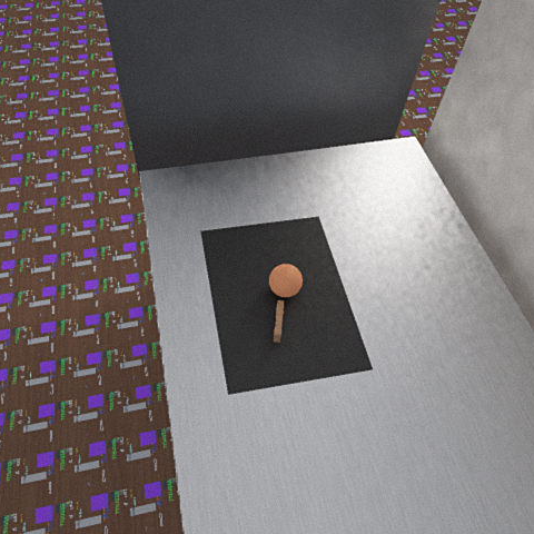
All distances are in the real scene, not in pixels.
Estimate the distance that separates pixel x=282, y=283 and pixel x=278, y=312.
Approximately 5.7 centimetres
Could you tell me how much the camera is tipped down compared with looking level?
Approximately 54 degrees
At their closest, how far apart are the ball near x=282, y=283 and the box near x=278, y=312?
Approximately 1.3 centimetres
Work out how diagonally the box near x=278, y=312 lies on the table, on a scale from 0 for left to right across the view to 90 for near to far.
Approximately 85 degrees
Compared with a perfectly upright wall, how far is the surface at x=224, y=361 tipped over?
Approximately 89 degrees
